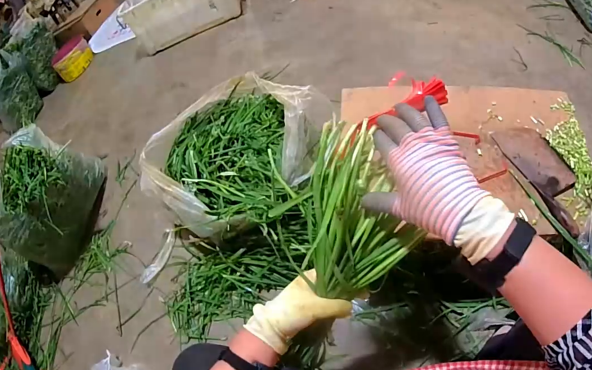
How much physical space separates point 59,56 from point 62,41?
112mm

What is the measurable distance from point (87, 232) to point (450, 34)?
1.73 metres

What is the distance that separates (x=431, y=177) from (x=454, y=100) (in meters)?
0.51

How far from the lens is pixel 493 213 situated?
11.64 inches

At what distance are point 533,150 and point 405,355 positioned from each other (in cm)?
61.2

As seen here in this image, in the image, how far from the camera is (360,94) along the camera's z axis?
0.80m

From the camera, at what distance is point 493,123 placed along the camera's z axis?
0.69m

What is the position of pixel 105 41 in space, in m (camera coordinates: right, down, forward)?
(-1.339, -0.976, 1.946)

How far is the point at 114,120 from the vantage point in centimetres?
153.4

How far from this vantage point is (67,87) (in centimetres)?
188.4

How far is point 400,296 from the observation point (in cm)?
85.7

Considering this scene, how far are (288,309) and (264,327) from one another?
0.04 m

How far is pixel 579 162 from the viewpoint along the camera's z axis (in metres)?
0.58

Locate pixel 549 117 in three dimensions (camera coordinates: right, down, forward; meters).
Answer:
(0.605, -0.184, 0.668)

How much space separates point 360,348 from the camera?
0.83 m

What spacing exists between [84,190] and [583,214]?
154.4 centimetres

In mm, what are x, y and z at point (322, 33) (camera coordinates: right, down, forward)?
(94, -702, 1486)

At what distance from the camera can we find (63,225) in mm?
1073
